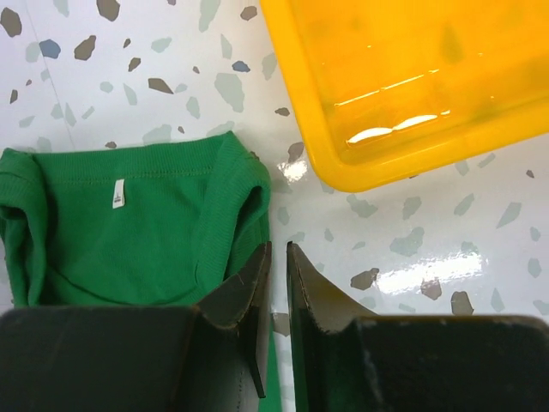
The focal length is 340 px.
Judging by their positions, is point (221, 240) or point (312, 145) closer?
point (312, 145)

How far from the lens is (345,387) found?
0.146 feet

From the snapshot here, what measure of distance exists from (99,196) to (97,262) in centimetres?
4.6

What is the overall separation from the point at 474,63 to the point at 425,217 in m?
0.091

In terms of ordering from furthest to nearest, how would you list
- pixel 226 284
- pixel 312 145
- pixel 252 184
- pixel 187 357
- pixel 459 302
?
pixel 459 302
pixel 252 184
pixel 312 145
pixel 226 284
pixel 187 357

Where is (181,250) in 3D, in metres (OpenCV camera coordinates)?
(-0.065, 0.025, 0.221)

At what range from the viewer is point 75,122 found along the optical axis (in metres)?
0.225

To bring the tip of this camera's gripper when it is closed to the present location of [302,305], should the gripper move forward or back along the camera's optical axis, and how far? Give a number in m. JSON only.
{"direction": "back", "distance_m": 0.068}

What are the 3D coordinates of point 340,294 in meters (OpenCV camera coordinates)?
(0.016, 0.022, 0.088)

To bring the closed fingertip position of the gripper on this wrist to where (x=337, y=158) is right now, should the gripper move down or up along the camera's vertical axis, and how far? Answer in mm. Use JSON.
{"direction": "up", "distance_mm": 41}

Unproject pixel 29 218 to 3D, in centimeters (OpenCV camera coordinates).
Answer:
(-15.0, 0.4, 19.8)

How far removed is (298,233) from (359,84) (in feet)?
0.317

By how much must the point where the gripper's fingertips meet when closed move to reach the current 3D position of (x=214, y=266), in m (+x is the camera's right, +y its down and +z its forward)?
(-0.034, 0.011, 0.030)

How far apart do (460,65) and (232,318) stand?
0.194 meters

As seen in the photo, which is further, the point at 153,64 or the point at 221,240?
the point at 153,64

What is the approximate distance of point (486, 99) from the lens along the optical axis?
0.621ft

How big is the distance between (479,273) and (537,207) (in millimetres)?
50

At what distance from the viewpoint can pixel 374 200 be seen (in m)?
0.205

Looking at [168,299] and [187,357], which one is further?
[168,299]

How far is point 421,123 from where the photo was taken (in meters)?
0.195

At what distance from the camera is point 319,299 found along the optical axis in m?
0.084

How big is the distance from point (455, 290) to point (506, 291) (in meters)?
0.029

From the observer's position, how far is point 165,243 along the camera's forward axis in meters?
0.221

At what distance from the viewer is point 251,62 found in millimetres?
205

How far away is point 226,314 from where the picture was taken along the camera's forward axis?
7.3cm

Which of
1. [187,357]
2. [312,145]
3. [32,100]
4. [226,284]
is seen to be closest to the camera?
[187,357]

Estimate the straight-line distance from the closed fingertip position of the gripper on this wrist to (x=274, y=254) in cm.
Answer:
6.9
